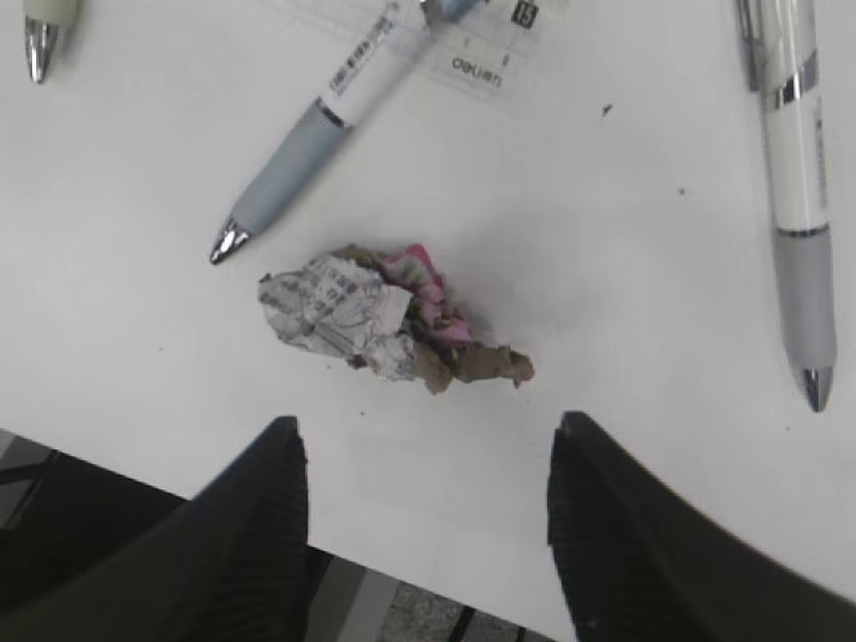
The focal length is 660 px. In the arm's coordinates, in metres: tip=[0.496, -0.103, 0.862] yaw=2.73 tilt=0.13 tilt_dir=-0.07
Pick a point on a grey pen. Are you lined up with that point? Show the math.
Grey pen: pixel (43, 19)
Where the gripper would land: (451, 269)
Gap right in the picture ≈ -0.102 m
Gap up in the picture ≈ 0.064 m
Picture right, in the arm's axes = (cos(yaw), sin(yaw)) = (cos(2.73), sin(2.73)) = (-0.916, 0.400)
Picture up, in the arm's axes = (-sin(yaw), cos(yaw)) = (-0.400, -0.916)
Move = gap right × picture right + gap up × picture up = -0.102 × (-0.916, 0.400) + 0.064 × (-0.400, -0.916) = (0.068, -0.099) m
New position = tip + move = (0.496, -0.103) + (0.068, -0.099) = (0.564, -0.202) m
Length of the move = √(0.068² + (-0.099)²) = 0.120 m
Lined up (within 0.02 m)? 0.120 ≥ 0.02, so no
